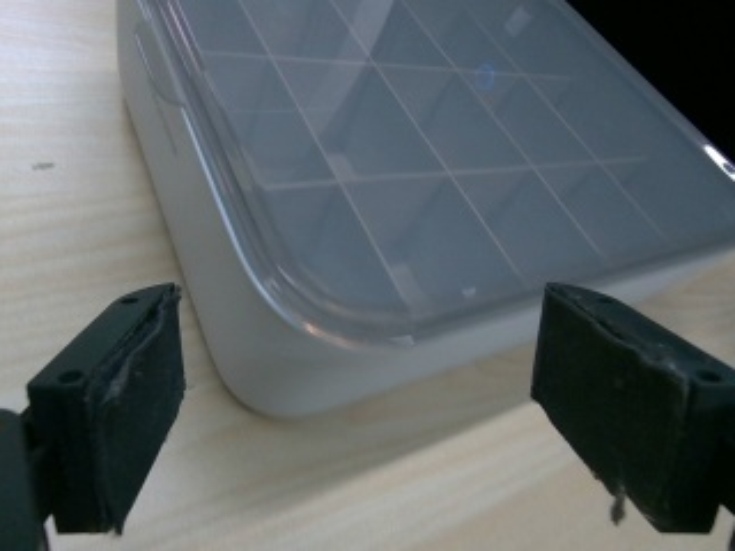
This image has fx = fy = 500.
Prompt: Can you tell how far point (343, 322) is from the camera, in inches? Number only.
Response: 5.4

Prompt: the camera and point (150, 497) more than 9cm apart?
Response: Yes.

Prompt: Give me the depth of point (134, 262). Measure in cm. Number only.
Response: 20.7

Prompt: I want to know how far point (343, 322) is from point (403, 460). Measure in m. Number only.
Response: 0.099

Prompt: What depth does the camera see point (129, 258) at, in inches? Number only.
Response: 8.2

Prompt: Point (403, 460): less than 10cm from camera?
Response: No.

